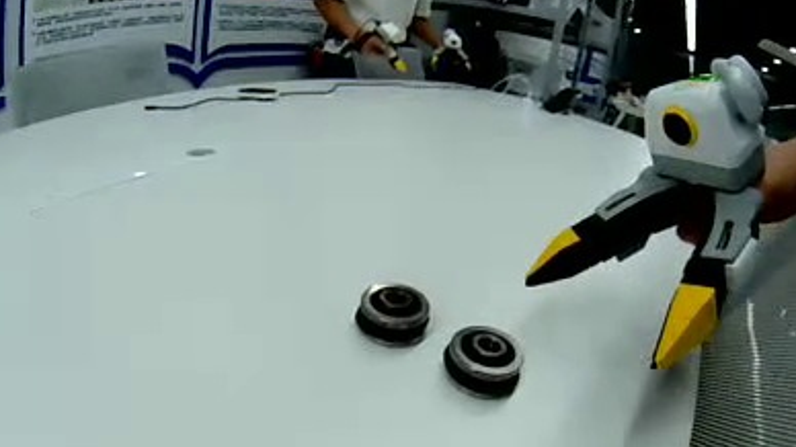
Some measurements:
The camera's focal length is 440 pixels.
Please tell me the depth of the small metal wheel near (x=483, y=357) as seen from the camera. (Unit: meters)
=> I'd say 0.223m.
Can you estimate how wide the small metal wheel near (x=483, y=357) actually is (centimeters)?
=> 4.1cm or so.
